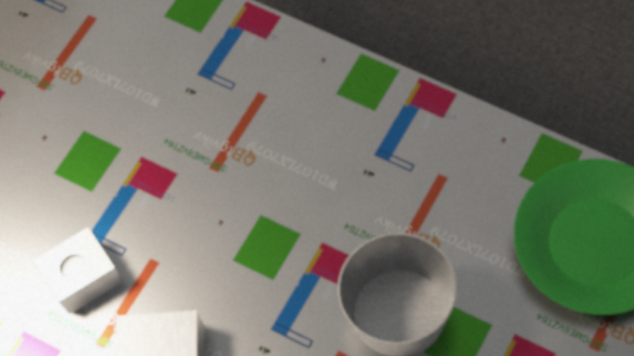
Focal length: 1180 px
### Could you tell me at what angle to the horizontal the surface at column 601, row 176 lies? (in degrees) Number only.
31

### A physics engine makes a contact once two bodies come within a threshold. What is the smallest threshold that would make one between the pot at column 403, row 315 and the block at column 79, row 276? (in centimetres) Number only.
23.7

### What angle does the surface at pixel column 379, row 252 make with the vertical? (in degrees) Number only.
8

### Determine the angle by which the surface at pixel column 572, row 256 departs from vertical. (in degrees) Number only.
90

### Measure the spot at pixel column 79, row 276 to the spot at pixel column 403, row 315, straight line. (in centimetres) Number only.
33.3

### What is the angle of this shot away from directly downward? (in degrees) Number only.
27

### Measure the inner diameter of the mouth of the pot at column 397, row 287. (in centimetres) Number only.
11.3

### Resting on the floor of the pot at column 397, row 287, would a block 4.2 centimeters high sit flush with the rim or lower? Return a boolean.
True

